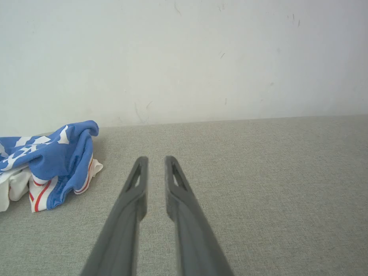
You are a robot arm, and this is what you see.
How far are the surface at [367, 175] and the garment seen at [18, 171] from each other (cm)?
That's roughly 51.0 centimeters.

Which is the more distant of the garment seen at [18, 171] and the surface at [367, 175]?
I think the surface at [367, 175].

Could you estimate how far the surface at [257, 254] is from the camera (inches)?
The camera is 8.5 inches from the surface at [257, 254].

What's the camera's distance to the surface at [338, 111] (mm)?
The depth is 684 millimeters.

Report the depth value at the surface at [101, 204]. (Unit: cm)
Around 25.9 centimeters.

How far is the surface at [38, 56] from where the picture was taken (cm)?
The surface at [38, 56] sits about 46.1 centimeters away.

